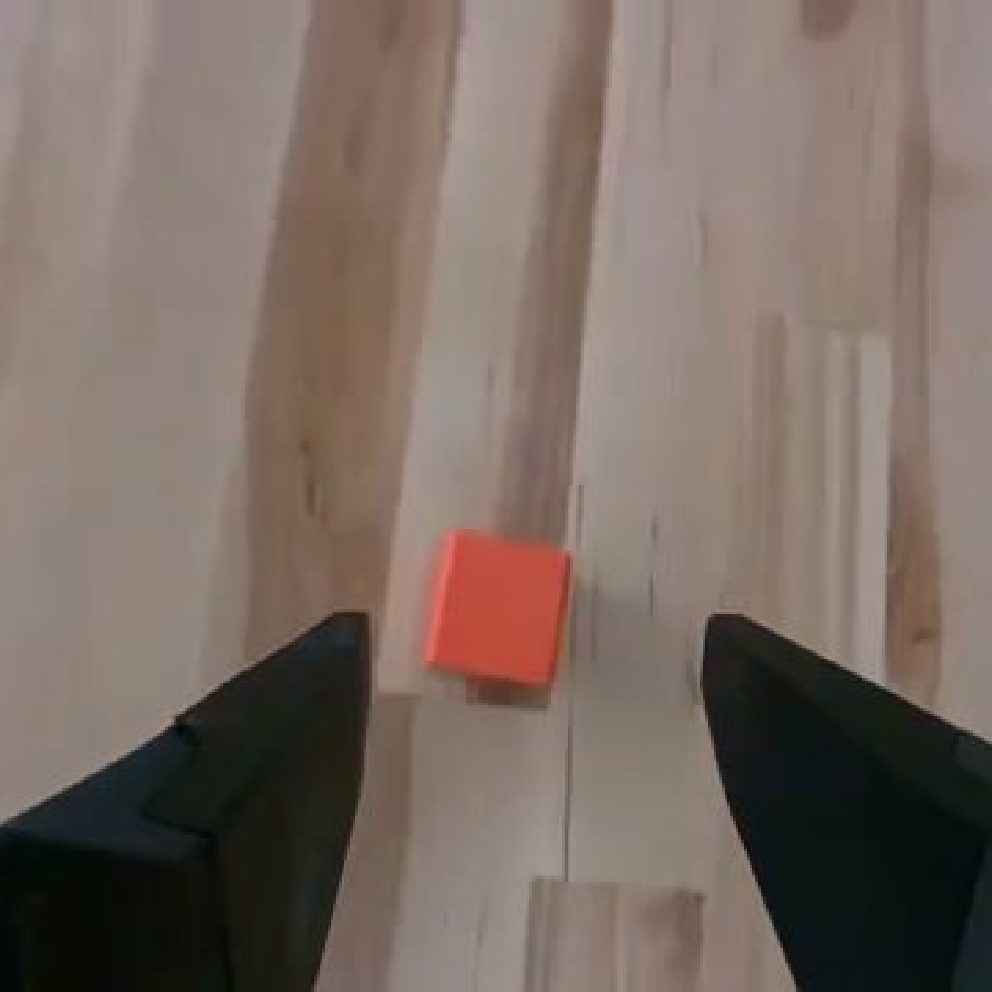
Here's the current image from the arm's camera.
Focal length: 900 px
Prompt: depth of the coral orange cube
(in centimeters)
Response: 20.2

Prompt: Determine the physical width of the coral orange cube. (in centimeters)
Response: 2.9

